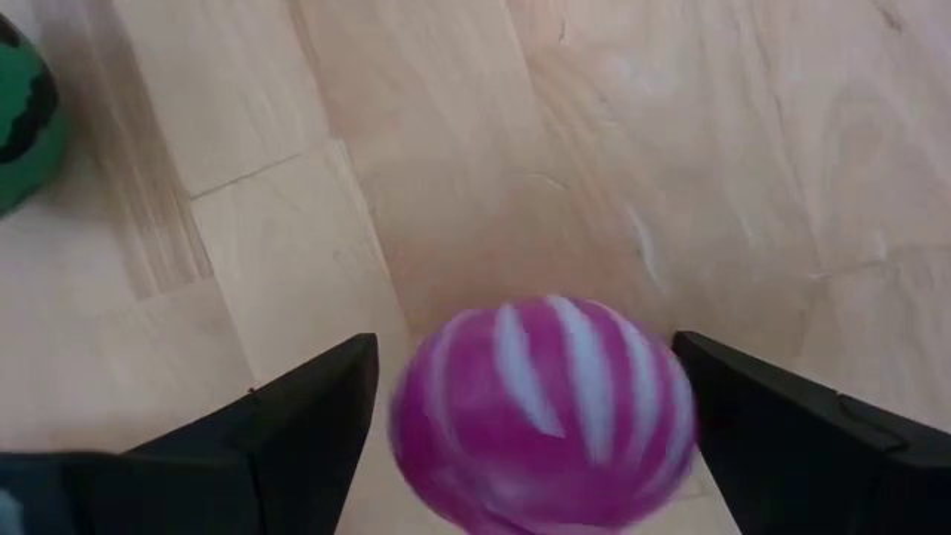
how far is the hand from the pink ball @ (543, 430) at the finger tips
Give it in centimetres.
3.6 cm.

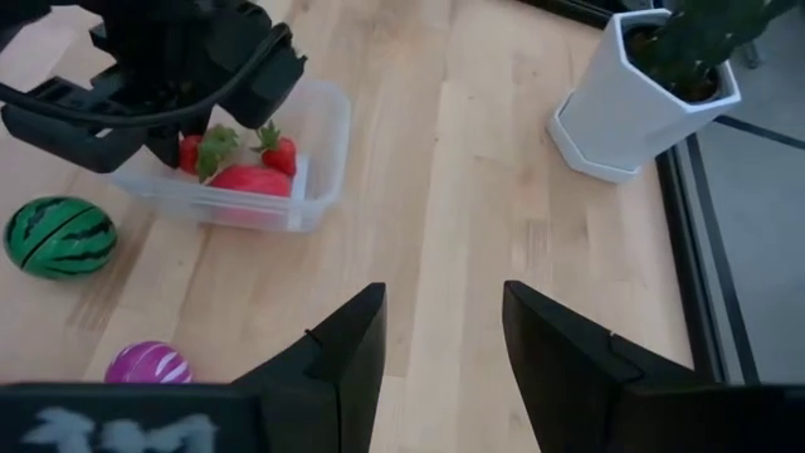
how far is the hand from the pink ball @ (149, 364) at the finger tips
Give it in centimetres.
23.9 cm.

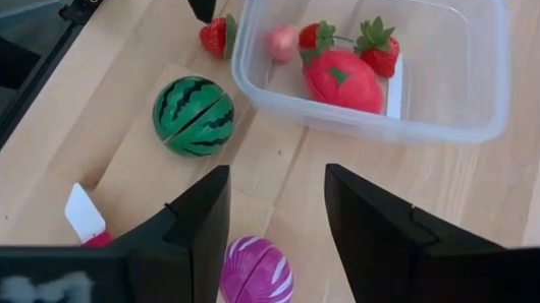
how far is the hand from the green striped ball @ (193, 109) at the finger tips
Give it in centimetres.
12.9 cm.

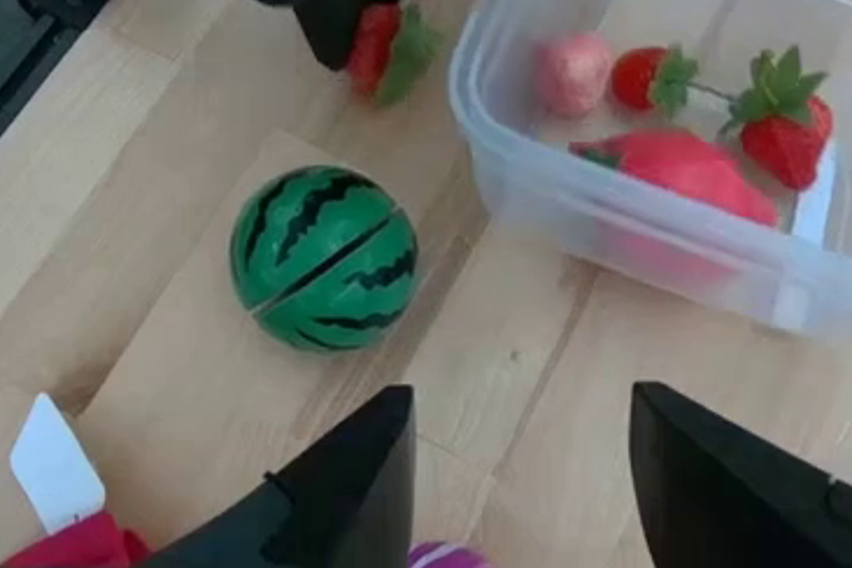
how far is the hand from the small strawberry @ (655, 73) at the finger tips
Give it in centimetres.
21.0 cm.

